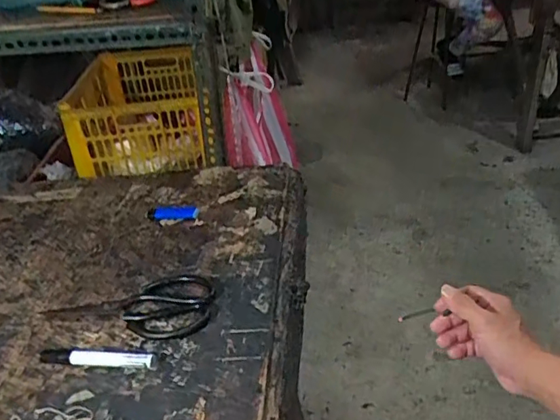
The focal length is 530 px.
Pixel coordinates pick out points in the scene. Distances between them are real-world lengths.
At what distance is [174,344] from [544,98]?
184.3 cm

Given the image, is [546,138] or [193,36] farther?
[546,138]

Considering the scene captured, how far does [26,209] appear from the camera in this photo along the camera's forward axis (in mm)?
924

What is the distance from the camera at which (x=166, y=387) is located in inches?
22.52

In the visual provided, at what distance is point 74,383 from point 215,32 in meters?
0.585

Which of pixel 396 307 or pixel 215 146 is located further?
pixel 396 307

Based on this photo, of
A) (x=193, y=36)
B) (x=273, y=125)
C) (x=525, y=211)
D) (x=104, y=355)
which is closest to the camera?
(x=104, y=355)

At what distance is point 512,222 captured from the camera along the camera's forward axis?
6.419 ft

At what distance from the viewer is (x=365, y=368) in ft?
4.966

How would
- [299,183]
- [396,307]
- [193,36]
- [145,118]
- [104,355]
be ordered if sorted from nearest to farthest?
[104,355]
[193,36]
[299,183]
[145,118]
[396,307]

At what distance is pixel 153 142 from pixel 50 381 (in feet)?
1.919

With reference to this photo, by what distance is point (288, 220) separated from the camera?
82.8cm

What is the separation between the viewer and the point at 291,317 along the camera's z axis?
0.676m

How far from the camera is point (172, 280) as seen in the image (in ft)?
2.320

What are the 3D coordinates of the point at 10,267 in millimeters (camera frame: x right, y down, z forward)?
(-383, 82, 785)

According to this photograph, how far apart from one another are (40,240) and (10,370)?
0.867 feet

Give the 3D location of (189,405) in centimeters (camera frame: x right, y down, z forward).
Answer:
(-9.2, 19.9, 55.0)

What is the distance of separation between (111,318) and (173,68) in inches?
33.15

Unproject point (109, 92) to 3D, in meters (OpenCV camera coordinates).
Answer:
(-0.429, -0.297, 1.382)

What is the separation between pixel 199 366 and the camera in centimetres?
59.2

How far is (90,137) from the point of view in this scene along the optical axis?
106.6 centimetres

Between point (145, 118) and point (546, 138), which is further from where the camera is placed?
point (546, 138)

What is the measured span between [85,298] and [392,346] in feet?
3.571
